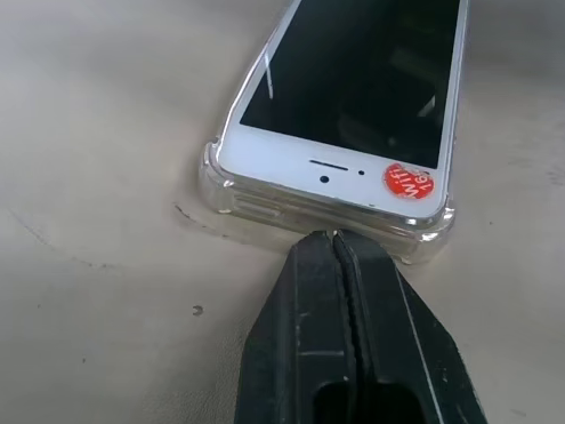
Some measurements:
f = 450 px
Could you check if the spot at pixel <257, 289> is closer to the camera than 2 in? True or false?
false
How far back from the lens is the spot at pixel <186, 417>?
3.2 in
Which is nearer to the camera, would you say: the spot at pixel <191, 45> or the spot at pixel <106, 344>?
the spot at pixel <106, 344>
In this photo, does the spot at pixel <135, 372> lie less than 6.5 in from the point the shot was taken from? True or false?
true
